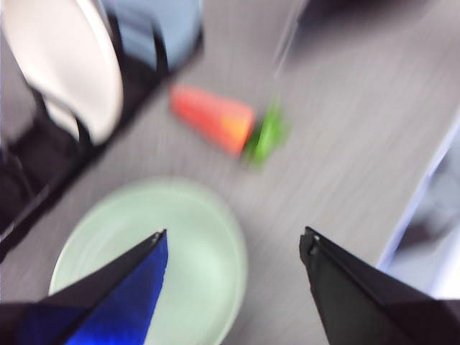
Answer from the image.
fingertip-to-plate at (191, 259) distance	0.238 m.
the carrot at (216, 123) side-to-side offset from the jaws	Left 0.024 m.
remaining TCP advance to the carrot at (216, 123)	0.299 m.
